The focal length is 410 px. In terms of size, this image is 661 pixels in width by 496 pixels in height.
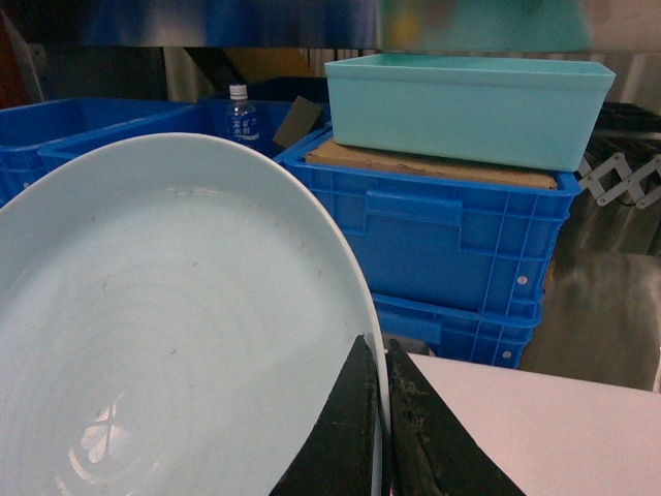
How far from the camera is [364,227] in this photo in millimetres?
485

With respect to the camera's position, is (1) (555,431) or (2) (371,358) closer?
(2) (371,358)

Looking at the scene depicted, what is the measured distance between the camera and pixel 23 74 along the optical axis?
868mm

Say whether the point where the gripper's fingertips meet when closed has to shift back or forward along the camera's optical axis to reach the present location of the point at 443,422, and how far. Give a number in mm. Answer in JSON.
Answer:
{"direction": "back", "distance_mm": 29}

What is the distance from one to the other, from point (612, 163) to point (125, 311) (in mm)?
1426

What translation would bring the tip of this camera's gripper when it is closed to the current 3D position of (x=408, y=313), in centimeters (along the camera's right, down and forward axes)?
(8.2, 4.8, 41.7)

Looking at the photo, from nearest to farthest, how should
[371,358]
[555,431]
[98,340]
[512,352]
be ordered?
1. [371,358]
2. [98,340]
3. [555,431]
4. [512,352]

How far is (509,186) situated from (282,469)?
0.392m

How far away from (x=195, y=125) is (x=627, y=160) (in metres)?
1.207

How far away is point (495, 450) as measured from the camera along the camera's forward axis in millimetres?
394

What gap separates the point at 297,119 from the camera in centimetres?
65.2

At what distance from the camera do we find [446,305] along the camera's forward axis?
0.505 metres

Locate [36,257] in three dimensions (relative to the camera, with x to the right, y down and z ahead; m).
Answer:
(-0.104, 0.000, 0.143)

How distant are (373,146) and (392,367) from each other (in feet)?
1.574

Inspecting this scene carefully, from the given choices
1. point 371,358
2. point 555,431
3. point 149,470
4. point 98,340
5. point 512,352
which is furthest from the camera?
point 512,352

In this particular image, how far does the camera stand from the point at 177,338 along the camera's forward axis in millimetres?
128

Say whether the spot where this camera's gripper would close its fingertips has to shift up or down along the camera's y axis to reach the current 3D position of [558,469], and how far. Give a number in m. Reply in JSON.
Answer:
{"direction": "down", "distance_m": 0.172}

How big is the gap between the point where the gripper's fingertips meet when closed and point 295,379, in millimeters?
24

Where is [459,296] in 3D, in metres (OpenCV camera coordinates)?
(0.147, 0.047, 0.493)

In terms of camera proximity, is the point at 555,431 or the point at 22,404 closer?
the point at 22,404

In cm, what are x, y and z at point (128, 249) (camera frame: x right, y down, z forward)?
(-7.1, -0.2, 14.1)

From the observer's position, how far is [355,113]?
0.522 meters

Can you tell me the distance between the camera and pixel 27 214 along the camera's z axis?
0.138 metres

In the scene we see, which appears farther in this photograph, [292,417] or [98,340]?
[98,340]

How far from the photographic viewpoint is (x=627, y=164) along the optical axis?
1.212 metres

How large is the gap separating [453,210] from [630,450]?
11.22 inches

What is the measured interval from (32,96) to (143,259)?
1.001 meters
